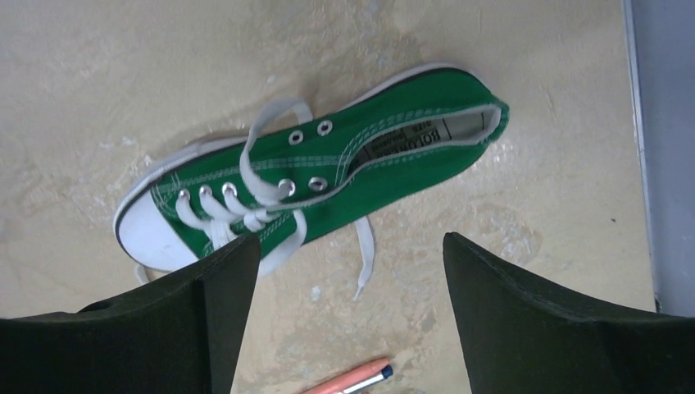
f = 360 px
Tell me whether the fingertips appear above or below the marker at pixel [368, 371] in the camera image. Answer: above
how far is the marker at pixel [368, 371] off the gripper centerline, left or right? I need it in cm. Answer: 1.4 to the right
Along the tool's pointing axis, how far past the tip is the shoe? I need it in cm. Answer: 4.0
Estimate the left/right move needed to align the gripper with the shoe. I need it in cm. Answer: 3.4 to the left
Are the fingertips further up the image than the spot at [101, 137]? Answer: no
